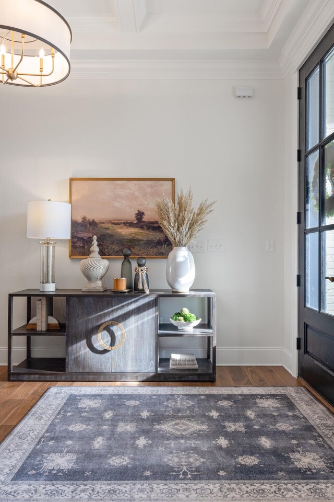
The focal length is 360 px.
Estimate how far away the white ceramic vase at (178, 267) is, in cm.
293.9
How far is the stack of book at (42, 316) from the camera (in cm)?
298.2
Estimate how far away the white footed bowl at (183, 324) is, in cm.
291.6
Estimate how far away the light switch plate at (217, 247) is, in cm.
331.6
